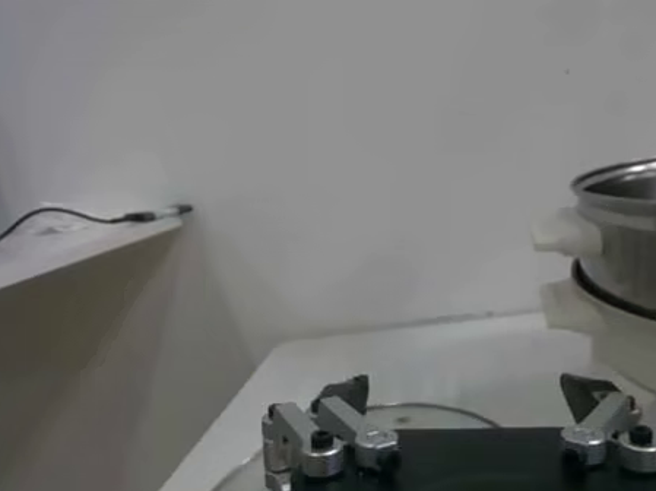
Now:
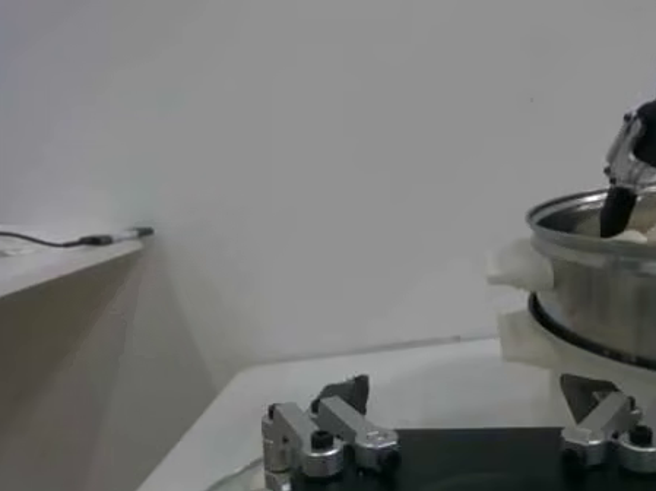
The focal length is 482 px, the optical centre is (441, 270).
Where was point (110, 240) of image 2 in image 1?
[152, 217]
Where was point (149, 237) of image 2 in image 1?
[189, 214]
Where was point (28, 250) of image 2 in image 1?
[77, 226]
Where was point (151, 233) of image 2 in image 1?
[190, 210]
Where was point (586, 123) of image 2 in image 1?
[623, 95]
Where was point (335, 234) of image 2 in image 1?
[369, 210]
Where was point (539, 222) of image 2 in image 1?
[586, 188]
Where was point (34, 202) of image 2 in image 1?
[80, 180]
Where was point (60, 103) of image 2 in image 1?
[103, 83]
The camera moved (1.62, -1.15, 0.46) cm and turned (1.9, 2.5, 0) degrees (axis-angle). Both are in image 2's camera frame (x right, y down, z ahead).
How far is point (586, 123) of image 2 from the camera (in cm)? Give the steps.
In image 1: (623, 95)
Lens distortion: small
Corrected for the turn = (623, 95) rotated by (-1.9, -2.5, 0) degrees = (597, 115)
Shift in x = 597 − 586 = 11 px
Pixels from centre = 597 − 441 = 156 px
Depth = (focal length × move right − pixels from centre × move ahead) / shift = (482 × 1.62 − 156 × 0.46) / 11 = (780.84 − 71.76) / 11 = 709.08 / 11 = 64.5 cm
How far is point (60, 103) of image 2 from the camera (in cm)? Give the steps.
In image 1: (103, 83)
Lens distortion: small
Corrected for the turn = (103, 83) rotated by (-1.9, -2.5, 0) degrees = (75, 95)
Shift in x = 75 − 60 = 15 px
Pixels from centre = 75 − 441 = -366 px
Depth = (focal length × move right − pixels from centre × move ahead) / shift = (482 × 1.62 − (-366) × 0.46) / 15 = (780.84 − (-168.36)) / 15 = 949.2 / 15 = 63.3 cm
